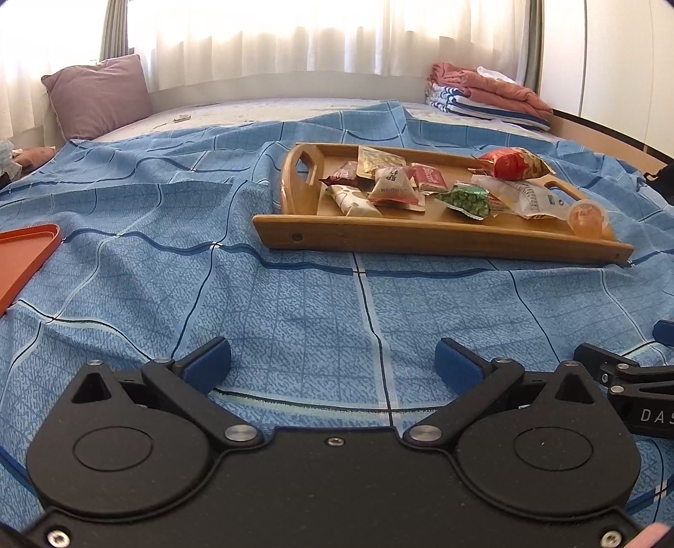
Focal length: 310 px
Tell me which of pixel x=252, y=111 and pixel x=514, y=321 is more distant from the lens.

pixel x=252, y=111

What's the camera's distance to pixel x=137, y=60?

115.1cm

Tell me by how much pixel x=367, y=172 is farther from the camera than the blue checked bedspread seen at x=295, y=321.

15.2cm

